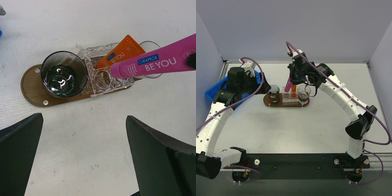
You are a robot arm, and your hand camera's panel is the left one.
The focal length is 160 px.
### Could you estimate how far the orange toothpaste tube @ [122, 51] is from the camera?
0.313 metres

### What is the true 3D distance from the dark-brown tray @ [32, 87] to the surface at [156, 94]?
0.372 metres

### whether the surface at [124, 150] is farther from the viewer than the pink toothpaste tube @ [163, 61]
yes

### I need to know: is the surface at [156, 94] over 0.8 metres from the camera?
no

